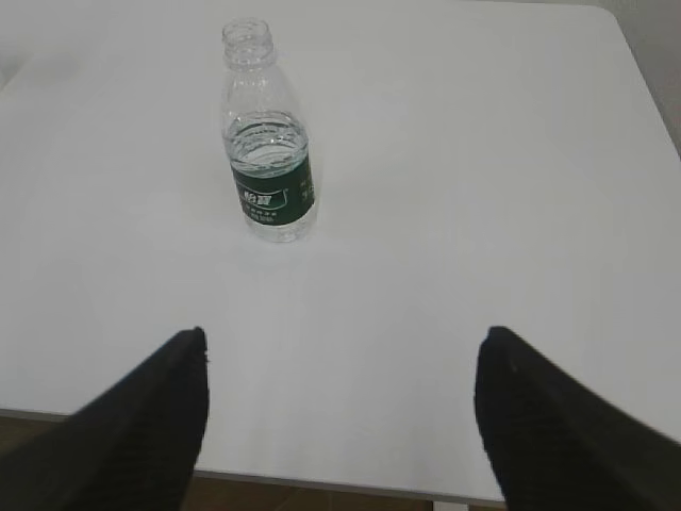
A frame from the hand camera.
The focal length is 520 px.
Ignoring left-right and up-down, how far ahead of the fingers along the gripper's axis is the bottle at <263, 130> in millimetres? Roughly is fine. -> 249 millimetres
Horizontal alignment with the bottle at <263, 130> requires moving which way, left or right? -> left
